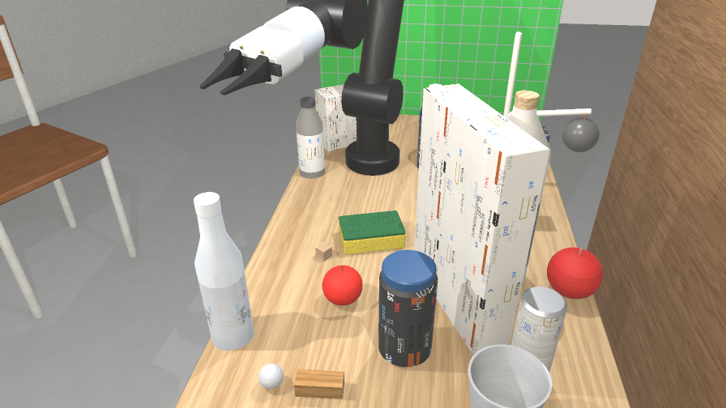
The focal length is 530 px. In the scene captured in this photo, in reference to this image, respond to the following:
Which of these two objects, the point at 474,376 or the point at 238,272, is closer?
the point at 474,376

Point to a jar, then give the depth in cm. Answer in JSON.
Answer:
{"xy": [407, 308], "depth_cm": 64.3}

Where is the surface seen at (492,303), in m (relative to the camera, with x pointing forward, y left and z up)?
(0.672, -0.164, -0.126)

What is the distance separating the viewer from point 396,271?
645 mm

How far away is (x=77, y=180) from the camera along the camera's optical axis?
2.52m

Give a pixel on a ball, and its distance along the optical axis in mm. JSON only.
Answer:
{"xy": [580, 134], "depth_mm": 969}

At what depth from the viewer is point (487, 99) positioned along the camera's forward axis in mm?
1369

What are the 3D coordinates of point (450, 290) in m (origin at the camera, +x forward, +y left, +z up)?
(0.757, -0.126, -0.124)

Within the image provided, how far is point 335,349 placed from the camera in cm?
73.5

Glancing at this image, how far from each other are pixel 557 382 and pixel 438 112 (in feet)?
1.26

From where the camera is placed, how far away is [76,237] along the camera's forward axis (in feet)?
7.01

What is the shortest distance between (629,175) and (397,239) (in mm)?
719

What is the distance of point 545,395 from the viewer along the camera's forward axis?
1.884 feet

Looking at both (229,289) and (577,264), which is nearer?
(229,289)

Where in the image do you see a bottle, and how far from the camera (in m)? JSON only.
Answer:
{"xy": [309, 140], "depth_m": 1.087}

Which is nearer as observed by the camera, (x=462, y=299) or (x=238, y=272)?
(x=238, y=272)

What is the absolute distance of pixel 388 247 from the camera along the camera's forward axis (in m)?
0.92

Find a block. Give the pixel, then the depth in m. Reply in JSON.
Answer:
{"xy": [319, 384], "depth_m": 0.660}

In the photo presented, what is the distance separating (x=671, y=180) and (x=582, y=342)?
517 millimetres

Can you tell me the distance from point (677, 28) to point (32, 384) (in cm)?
188.9

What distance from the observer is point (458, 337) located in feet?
2.47
